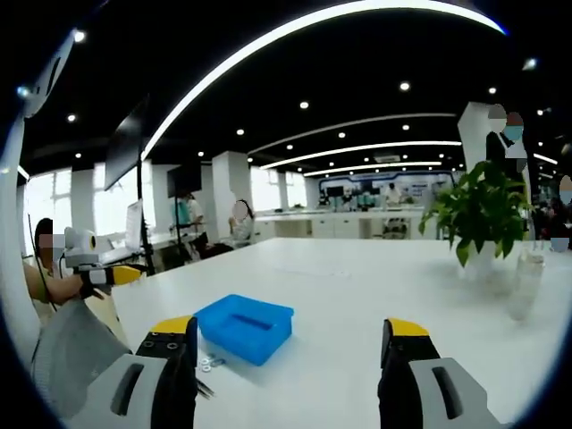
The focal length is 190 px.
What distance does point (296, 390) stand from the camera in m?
0.190

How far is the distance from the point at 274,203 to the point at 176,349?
18.233ft

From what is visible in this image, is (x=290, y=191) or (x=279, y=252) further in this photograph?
(x=290, y=191)

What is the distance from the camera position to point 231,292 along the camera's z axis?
0.531 m

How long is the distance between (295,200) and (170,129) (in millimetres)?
3733

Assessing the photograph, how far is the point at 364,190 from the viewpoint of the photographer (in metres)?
5.034

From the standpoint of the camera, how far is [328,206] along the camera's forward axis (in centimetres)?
529.7

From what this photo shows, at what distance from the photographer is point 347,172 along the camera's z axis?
5182mm

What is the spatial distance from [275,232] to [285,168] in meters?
2.725

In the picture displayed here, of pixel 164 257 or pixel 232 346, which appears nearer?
pixel 232 346

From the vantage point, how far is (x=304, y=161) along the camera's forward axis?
520.0 centimetres

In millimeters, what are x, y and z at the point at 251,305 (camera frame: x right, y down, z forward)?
(-78, 160, 373)

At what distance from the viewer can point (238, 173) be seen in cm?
419.8

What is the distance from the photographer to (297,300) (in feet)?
1.514

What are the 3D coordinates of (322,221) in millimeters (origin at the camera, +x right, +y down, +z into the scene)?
(533, -132, 2964)

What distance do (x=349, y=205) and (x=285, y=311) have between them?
16.622 feet

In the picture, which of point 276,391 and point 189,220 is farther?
point 189,220

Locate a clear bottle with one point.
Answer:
(526,281)
